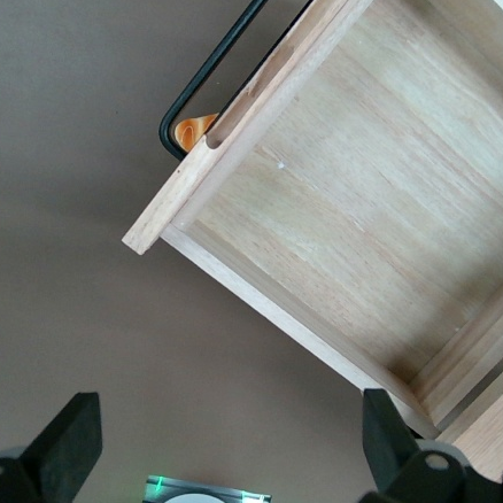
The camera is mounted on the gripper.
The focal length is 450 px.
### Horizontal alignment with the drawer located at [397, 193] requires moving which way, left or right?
Right

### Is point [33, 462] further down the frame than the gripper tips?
Yes

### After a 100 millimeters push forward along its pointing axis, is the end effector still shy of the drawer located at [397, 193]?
Yes

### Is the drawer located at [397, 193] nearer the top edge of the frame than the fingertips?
Yes

